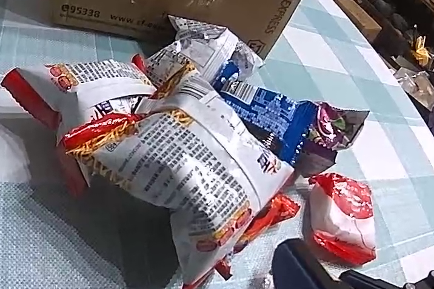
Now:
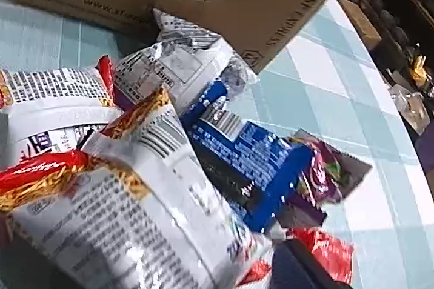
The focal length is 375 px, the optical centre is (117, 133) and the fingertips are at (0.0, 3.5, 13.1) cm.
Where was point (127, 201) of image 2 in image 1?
[179, 129]
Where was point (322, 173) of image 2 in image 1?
[329, 124]
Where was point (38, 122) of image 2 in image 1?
[100, 94]
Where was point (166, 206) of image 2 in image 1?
[207, 129]
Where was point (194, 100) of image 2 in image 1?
[213, 79]
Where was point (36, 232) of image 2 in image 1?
[114, 165]
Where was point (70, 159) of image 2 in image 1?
[128, 117]
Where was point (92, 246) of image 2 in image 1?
[159, 163]
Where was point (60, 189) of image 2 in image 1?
[125, 135]
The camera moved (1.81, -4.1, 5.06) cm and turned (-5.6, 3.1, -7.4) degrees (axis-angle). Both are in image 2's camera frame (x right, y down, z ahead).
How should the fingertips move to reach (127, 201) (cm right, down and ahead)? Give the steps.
Same point in image 1: (179, 129)
Lens distortion: small
Without the rotation = (179, 129) rotated by (5.6, -3.1, 7.4) degrees = (161, 99)
Parallax in y = 99 − 201 = -102 px
Pixels from centre = 99 − 133 = -34 px
Depth = (focal length × move down − pixels from centre × move ahead) / parallax = (375 × (-4.1) − (-34) × 5.06) / (-102) = (-1537.5 − (-172.04)) / (-102) = -1365.46 / (-102) = 13.4 cm
Right of the camera = (x − centre x) × depth / focal length = (127 − 117) × 13.4 / 375 = 0.4 cm
Down from the camera = (y − centre y) × depth / focal length = (201 − 133) × 13.4 / 375 = 2.4 cm
From the fingertips = (right, down, depth) − fingertips = (0.4, 2.4, 13.4) − (0.0, 3.5, 13.1) = (0.4, -1.1, 0.3) cm
If I closed now, would that point be between the fingertips? maybe
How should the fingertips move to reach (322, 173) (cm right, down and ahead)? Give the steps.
Same point in image 1: (329, 124)
Lens distortion: large, but it has little effect on this depth
Without the rotation = (329, 124) rotated by (5.6, -3.1, 7.4) degrees = (305, 114)
Parallax in y = 114 − 173 = -59 px
Pixels from centre = 114 − 133 = -19 px
Depth = (focal length × move down − pixels from centre × move ahead) / parallax = (375 × (-4.1) − (-19) × 5.06) / (-59) = (-1537.5 − (-96.14)) / (-59) = -1441.36 / (-59) = 24.4 cm
Right of the camera ≈ 15.1 cm
Down from the camera ≈ 3.0 cm
From the fingertips = (right, down, depth) − fingertips = (15.1, 3.0, 24.4) − (0.0, 3.5, 13.1) = (15.1, -0.5, 11.3) cm
If I closed now, would that point be between the fingertips? no
